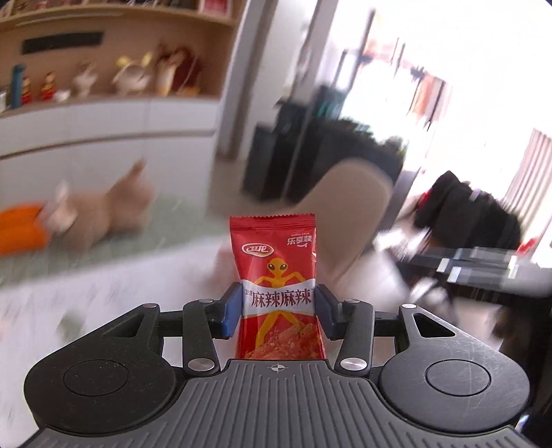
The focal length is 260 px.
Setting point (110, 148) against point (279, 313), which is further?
point (110, 148)

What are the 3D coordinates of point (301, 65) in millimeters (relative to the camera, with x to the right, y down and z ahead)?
(235, -1503, 2041)

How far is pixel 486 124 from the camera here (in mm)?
2211

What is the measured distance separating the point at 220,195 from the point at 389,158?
1.535 meters

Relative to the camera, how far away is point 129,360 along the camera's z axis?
56 mm

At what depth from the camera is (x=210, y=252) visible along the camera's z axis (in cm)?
52.7

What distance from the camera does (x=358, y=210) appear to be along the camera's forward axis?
1.033 metres

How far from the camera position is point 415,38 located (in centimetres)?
221.8

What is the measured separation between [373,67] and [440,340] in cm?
283.1

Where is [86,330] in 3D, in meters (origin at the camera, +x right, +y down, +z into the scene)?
(-0.287, 0.155, 0.290)

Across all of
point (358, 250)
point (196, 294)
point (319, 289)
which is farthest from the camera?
point (358, 250)

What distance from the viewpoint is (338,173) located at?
1145 mm

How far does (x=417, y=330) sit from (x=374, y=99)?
281.8cm

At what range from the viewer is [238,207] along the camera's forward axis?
2.307 metres

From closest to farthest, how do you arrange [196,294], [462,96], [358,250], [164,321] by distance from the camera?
[164,321], [196,294], [358,250], [462,96]

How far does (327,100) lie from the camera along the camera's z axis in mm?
2027

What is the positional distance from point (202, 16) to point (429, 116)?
2.369 m

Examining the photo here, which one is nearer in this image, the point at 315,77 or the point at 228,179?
the point at 315,77

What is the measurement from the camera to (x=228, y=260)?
44.0 centimetres

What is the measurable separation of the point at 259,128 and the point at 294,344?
2.316 m

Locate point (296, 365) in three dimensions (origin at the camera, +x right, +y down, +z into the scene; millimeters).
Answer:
(5, 36, 61)

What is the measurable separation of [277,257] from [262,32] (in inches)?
127.19

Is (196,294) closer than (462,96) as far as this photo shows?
Yes
